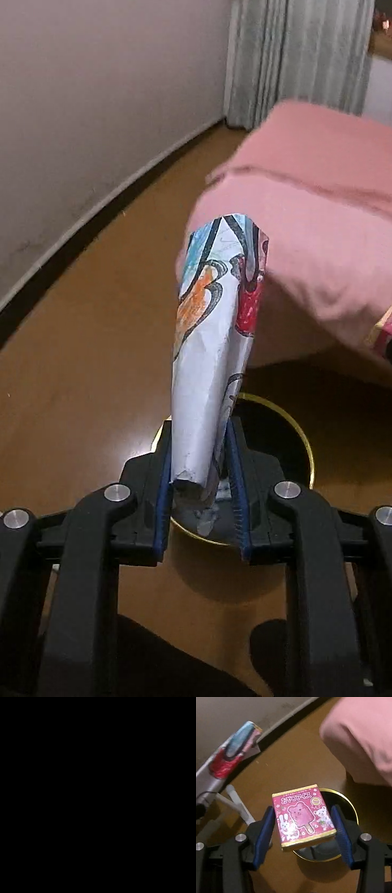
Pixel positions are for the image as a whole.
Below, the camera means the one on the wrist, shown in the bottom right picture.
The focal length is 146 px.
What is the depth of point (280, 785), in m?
0.79
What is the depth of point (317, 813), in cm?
10.0
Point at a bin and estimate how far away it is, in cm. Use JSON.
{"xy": [347, 803], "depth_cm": 42.4}
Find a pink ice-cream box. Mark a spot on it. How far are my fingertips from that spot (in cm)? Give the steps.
Where the fingertips would meet: at (304, 814), depth ≈ 12.9 cm
Pink ice-cream box: at (302, 816), depth ≈ 9.8 cm
Ahead = object depth − fingertip depth = 9.8 − 12.9 = -3.1 cm
Right of the fingertips ≈ -0.1 cm
Down from the fingertips ≈ -0.8 cm
Straight-line distance = √(ahead² + right² + down²) = √((-3.1)² + (-0.1)² + (-0.8)²) = 3.2 cm
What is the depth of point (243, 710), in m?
0.72
